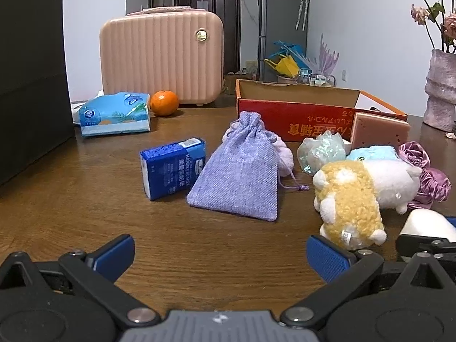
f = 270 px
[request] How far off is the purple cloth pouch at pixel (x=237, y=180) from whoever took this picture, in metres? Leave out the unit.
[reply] 0.27
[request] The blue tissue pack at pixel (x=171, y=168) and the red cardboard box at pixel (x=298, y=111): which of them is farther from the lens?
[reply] red cardboard box
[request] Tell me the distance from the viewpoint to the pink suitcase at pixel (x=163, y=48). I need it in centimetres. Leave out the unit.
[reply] 58
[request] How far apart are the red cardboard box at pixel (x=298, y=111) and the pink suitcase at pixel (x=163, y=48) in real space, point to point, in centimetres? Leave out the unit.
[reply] 35
